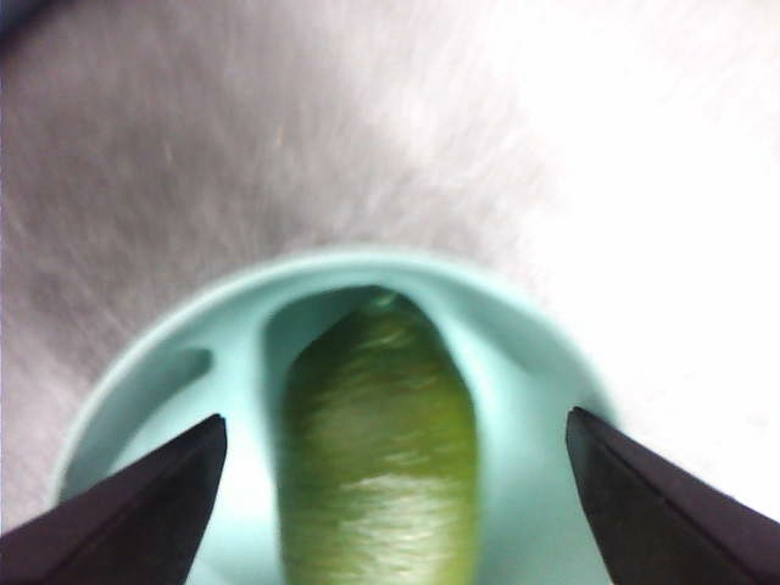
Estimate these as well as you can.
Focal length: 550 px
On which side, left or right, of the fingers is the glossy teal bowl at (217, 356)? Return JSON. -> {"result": "left"}
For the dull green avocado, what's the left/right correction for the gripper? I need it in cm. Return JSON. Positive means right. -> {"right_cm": -0.6}
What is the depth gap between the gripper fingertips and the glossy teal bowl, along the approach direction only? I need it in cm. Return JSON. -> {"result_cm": 3.4}
